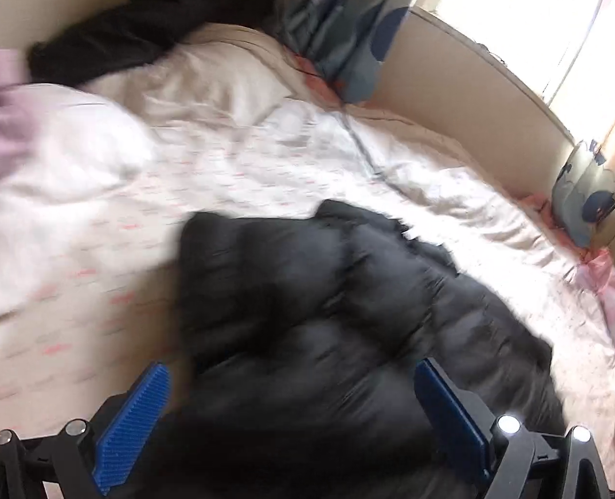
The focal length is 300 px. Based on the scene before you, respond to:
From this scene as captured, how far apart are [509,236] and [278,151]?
2.172ft

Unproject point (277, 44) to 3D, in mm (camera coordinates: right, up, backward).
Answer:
(-68, 544, -649)

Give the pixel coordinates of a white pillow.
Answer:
(62,149)

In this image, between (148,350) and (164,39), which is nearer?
(148,350)

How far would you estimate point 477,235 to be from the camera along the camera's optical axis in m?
0.659

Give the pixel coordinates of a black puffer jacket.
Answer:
(340, 319)

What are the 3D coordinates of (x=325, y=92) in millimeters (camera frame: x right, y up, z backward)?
(54, 437, -747)

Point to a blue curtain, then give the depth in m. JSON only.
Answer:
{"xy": [350, 37], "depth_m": 0.703}

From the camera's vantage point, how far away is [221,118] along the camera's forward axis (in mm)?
506

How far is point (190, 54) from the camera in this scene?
1.620 feet

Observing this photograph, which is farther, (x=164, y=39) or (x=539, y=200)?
(x=539, y=200)

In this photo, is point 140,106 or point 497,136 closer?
point 140,106

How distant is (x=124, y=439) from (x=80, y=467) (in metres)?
0.024

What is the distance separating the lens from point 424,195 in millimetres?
645

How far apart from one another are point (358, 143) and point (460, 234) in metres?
0.307

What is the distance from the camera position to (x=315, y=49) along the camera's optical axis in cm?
74.6

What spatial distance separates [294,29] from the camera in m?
0.690

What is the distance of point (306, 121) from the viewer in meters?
0.619

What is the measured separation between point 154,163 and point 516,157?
3.968 ft

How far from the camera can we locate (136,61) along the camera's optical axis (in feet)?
1.379
